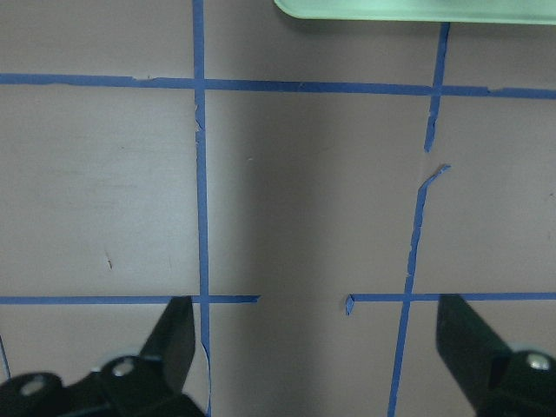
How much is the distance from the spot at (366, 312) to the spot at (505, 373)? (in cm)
Estimated: 40.2 cm.

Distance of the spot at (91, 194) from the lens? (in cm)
42.0 cm, roughly.

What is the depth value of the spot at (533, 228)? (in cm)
Approximately 46.9 cm.

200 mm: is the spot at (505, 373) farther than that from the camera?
no

